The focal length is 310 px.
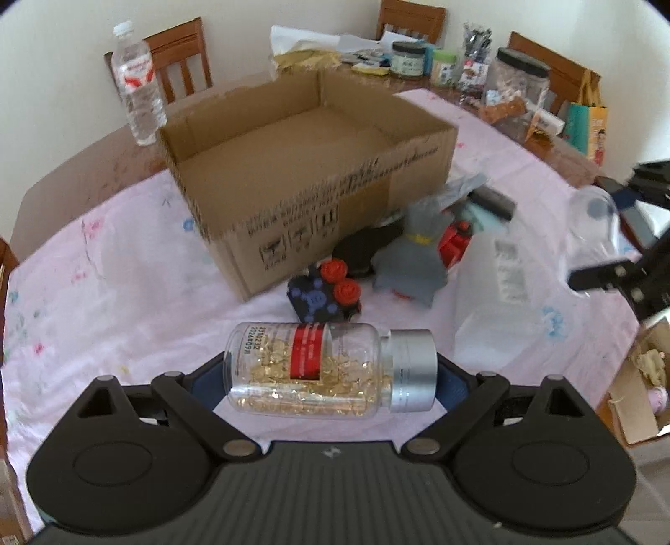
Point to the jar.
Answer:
[594,218]

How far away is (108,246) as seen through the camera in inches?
11.22

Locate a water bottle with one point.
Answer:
[138, 84]

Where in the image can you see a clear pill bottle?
[310,369]

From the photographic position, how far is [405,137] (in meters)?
0.333

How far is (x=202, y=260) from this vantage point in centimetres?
27.3

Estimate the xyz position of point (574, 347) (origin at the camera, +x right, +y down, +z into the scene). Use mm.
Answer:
(220, 60, 214)

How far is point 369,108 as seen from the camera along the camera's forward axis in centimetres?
35.5

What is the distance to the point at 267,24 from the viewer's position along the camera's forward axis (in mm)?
987

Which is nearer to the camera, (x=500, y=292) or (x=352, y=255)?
(x=500, y=292)

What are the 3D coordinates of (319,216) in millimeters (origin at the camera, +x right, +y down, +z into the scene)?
(-9, -48, 230)

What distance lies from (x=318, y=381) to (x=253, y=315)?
0.136 meters

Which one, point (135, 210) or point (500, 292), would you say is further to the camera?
point (135, 210)

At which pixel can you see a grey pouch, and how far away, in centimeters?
(414, 255), 22.6 centimeters

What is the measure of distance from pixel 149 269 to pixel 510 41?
131.6 cm

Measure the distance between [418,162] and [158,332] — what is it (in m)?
0.268

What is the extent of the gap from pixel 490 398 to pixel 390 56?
76.6 centimetres

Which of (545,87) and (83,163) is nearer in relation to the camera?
(545,87)

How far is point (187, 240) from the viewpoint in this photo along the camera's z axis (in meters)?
0.288

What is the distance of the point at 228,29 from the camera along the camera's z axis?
913 millimetres

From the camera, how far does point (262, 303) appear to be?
0.809ft
